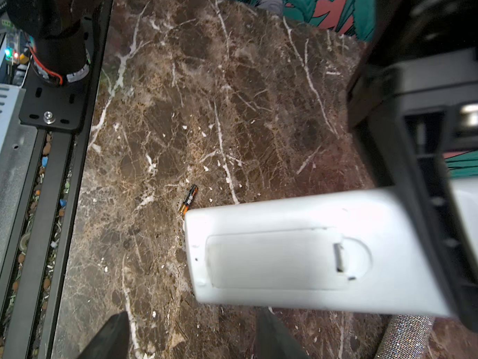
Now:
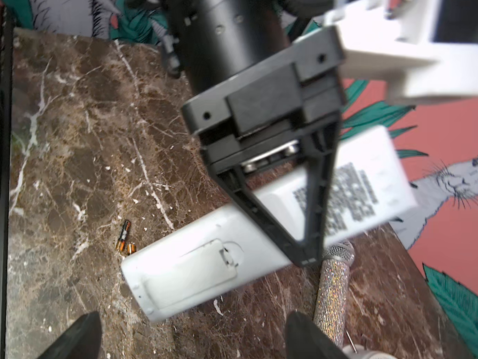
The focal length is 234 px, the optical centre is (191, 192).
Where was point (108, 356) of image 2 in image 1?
[154, 314]
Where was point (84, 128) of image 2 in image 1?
[169, 81]
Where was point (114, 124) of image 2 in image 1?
[198, 83]
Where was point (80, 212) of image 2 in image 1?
[151, 164]
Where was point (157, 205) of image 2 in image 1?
[227, 179]
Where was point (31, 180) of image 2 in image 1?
[112, 120]
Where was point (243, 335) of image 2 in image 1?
[292, 343]
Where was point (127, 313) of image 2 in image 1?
[179, 279]
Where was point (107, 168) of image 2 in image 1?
[184, 127]
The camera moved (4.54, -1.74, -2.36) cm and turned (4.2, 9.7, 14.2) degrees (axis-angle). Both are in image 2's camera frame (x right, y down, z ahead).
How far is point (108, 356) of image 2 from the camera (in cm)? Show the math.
Match in image 1: (154, 314)
Lens distortion: small, but non-square pixels can throw off triangulation
Depth ≈ 26.9 cm
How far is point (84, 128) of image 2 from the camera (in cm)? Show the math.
Match in image 1: (169, 81)
Lens distortion: small, but non-square pixels can throw off triangulation
Depth ≈ 39.9 cm
